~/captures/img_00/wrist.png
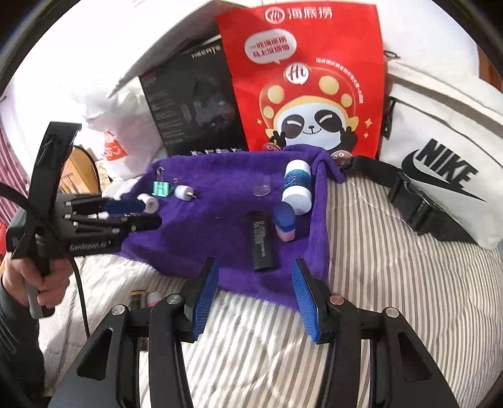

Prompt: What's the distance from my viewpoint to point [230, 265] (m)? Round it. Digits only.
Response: 0.20

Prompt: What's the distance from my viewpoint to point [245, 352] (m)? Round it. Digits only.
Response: 0.14

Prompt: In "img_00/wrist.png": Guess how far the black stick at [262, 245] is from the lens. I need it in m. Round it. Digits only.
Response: 0.20

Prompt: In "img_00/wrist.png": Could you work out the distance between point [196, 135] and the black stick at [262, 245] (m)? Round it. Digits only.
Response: 0.28

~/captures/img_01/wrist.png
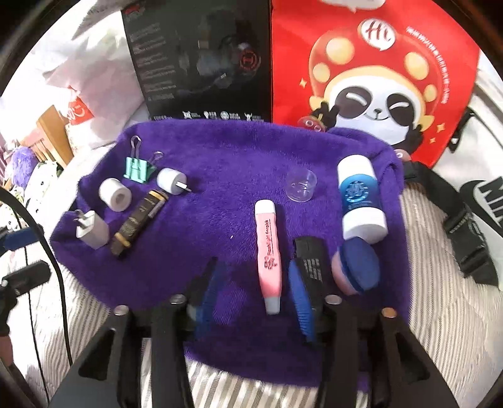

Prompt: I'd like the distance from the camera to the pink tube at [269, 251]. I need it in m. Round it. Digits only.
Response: 0.13

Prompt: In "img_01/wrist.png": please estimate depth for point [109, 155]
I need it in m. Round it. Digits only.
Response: 0.19

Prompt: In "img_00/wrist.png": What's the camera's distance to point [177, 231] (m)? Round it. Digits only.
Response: 0.26

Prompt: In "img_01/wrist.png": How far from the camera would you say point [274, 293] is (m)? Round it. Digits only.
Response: 0.12

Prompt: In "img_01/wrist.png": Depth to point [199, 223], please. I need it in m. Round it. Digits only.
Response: 0.16

